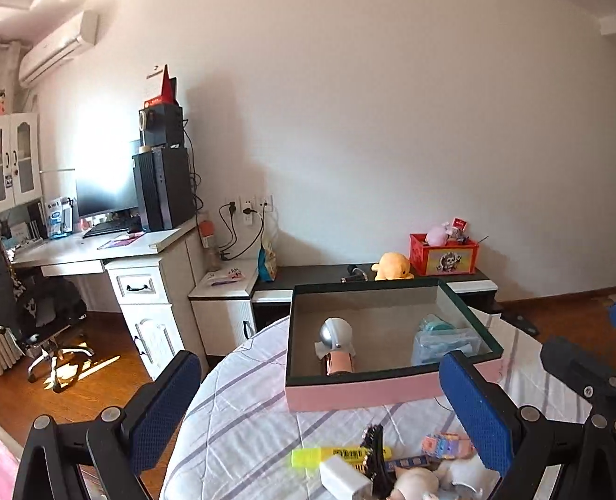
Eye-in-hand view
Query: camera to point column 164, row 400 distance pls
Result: 7.5 cm.
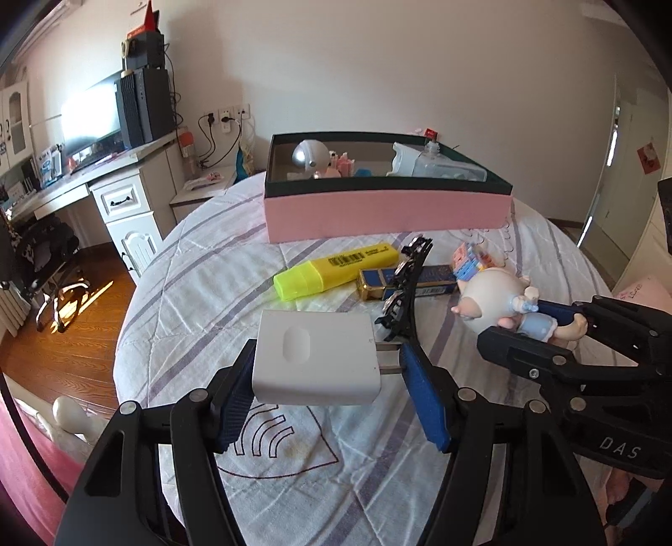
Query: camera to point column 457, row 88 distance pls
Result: 112.1 cm.
